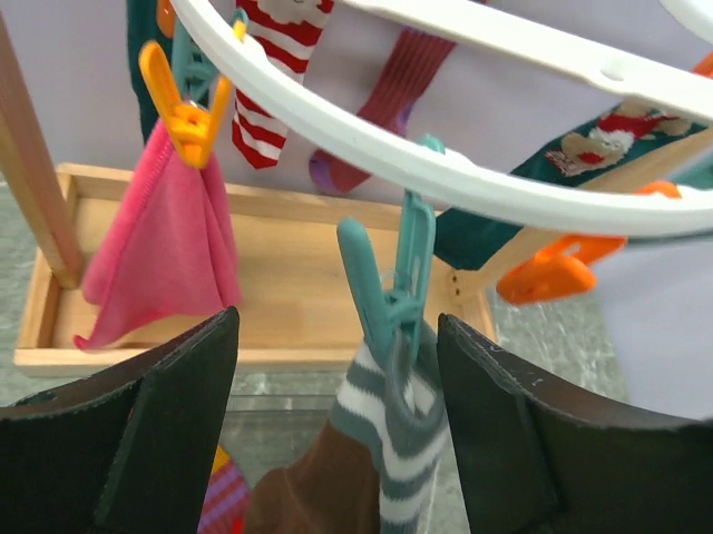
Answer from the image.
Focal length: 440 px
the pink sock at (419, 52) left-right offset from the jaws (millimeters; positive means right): +65
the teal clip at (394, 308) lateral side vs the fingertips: right
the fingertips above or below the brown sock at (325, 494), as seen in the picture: above
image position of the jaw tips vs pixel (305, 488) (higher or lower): higher
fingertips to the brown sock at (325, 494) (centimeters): 8.1
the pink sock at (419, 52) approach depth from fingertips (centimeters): 35.7
